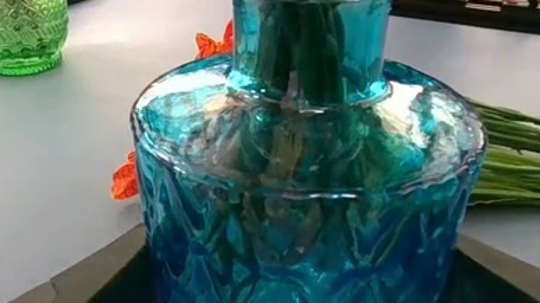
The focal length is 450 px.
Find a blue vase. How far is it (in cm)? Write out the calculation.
Location: (311, 146)
Edge pixels: (140, 179), (477, 175)
Size in the image = sqrt((477 - 140)^2 + (179 - 175)^2) = 337 px
Actual size: about 5.9 cm
Depth = focal length * actual size / size in the image = 450 * 5.9 / 337 = 7.9 cm
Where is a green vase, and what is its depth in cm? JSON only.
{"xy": [7, 6], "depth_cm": 28.8}
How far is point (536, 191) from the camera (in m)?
0.195
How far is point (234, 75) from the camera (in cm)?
8.4
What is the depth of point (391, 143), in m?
0.074
